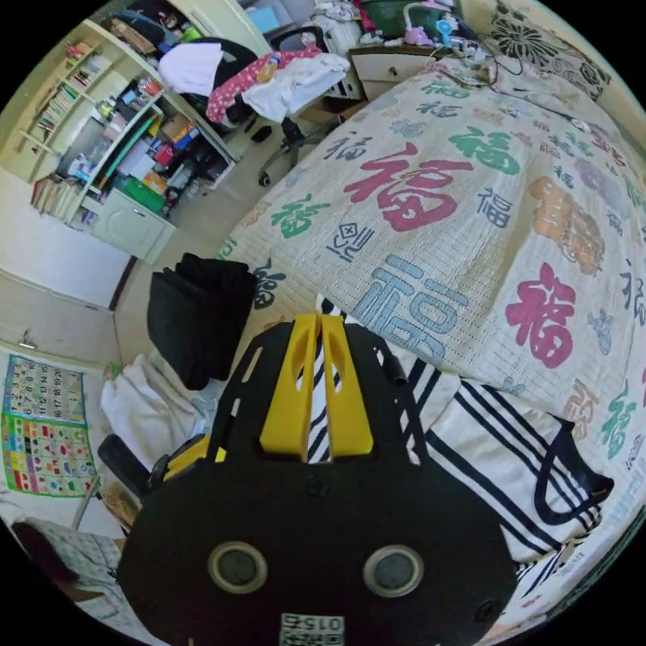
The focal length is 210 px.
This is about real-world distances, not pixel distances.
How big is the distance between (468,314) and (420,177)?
0.802 feet

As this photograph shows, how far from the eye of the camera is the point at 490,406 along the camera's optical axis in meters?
0.192

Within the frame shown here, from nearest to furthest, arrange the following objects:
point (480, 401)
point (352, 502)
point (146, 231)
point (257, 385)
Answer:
point (352, 502), point (257, 385), point (480, 401), point (146, 231)

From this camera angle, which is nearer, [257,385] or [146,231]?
[257,385]

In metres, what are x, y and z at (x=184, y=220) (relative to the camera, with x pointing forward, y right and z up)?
(1.418, -1.138, 0.838)

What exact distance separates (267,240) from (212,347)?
21.1 cm

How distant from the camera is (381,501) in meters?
0.041

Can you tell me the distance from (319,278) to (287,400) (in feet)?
0.838

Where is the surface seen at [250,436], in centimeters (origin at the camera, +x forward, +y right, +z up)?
(6.0, -2.3, -3.6)

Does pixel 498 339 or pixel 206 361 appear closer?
pixel 498 339

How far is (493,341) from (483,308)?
42 millimetres

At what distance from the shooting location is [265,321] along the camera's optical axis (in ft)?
1.076

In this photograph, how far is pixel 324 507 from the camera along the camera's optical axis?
40mm

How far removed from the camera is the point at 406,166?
0.307 meters

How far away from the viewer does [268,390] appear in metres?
0.075

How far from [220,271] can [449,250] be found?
34.6cm

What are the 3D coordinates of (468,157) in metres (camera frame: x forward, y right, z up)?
(0.264, 0.267, 0.301)

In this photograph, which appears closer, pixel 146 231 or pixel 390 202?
pixel 390 202

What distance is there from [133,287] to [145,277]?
291 millimetres

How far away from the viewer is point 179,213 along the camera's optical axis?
150.6 cm

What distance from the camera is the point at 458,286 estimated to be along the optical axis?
0.774 ft

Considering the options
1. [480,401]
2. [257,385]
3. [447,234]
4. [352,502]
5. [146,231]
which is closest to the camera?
[352,502]

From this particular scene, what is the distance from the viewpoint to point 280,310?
322 mm
